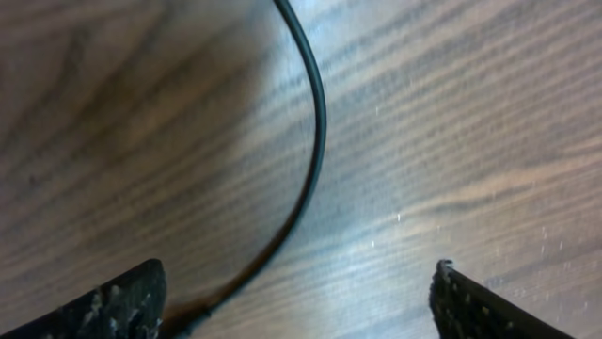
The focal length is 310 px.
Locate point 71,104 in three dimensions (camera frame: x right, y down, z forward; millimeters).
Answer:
(-87, -25, 114)

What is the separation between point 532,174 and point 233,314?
178 mm

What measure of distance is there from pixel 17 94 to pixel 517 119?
21.4 centimetres

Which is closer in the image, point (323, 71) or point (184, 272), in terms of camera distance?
point (323, 71)

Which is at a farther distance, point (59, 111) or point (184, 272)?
point (184, 272)

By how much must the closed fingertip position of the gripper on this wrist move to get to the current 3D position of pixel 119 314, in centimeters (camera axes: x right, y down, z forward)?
(-4.3, 0.1, -2.3)

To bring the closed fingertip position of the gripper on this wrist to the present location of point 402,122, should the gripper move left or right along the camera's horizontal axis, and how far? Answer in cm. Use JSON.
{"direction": "right", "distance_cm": 4.7}

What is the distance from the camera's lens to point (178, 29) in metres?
0.11

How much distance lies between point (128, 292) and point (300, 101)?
0.09 metres

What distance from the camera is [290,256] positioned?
0.512ft

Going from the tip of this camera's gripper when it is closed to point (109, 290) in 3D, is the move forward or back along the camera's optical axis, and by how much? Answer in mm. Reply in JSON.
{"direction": "back", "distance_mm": 25}

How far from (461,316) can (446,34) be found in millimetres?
109

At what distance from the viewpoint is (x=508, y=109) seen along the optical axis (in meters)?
0.15

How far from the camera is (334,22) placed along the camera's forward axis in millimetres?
119

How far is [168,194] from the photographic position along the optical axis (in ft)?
0.44

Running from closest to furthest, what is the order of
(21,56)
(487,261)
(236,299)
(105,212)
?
(21,56) → (105,212) → (236,299) → (487,261)

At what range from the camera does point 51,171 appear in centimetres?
12.2

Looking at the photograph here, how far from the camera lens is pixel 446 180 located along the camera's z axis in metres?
0.15

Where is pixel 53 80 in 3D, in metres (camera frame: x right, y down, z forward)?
(-0.091, -0.033, 0.110)

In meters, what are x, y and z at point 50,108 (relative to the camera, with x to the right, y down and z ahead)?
(-0.095, -0.023, 0.113)

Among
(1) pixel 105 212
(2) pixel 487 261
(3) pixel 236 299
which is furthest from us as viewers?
(2) pixel 487 261

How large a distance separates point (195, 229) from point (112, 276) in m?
0.05

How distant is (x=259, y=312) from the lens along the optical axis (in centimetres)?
16.6

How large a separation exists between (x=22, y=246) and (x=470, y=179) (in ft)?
0.69

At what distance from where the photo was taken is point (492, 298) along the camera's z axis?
2.75 inches

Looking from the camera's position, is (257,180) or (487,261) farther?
(487,261)

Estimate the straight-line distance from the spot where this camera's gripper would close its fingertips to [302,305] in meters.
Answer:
0.09
